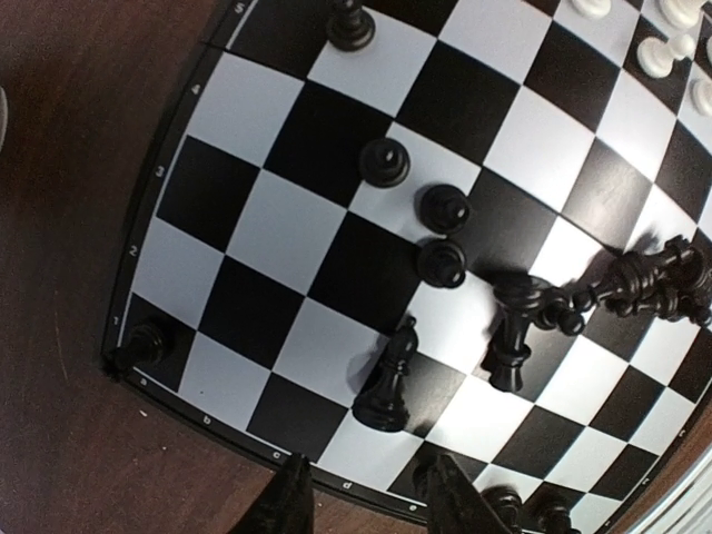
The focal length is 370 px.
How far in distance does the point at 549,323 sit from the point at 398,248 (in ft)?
0.183

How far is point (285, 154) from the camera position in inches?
4.50

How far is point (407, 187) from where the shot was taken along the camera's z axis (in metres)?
0.115

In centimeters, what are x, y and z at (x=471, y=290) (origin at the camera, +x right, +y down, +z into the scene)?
(3.5, 0.4, 12.1)

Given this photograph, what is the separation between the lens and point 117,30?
11.9 cm

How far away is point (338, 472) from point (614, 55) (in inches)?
7.64

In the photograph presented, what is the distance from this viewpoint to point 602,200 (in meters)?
0.112

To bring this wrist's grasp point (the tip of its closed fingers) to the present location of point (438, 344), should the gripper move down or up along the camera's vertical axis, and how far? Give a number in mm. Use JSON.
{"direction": "up", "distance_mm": 30}

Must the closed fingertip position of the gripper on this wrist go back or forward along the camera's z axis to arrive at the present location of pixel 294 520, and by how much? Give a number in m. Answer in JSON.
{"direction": "back", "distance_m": 0.026}

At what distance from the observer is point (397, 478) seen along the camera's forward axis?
13.8 centimetres

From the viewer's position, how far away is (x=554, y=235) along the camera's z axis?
4.55 inches

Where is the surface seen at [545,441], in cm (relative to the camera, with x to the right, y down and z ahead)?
(7.4, 6.7, 13.2)

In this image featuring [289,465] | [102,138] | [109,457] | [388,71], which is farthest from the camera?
[109,457]

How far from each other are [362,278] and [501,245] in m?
0.047

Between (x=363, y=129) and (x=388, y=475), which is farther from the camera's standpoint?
(x=388, y=475)

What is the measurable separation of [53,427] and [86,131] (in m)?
0.178

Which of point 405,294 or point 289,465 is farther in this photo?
point 405,294

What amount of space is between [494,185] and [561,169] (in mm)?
25

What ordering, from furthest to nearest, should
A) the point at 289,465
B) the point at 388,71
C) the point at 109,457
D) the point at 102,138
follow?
the point at 109,457 > the point at 102,138 > the point at 388,71 > the point at 289,465

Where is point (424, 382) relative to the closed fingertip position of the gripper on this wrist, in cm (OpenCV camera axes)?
(1.9, -1.6, 3.5)

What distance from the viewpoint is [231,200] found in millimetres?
118

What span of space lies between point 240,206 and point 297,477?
8.5 centimetres

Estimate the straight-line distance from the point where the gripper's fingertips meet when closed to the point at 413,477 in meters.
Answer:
0.056

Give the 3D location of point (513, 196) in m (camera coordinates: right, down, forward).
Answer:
(0.048, -0.026, 0.114)

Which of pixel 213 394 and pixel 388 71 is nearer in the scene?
pixel 388 71

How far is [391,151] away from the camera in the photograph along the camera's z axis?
0.356 ft

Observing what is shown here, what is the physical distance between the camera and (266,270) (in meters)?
0.122
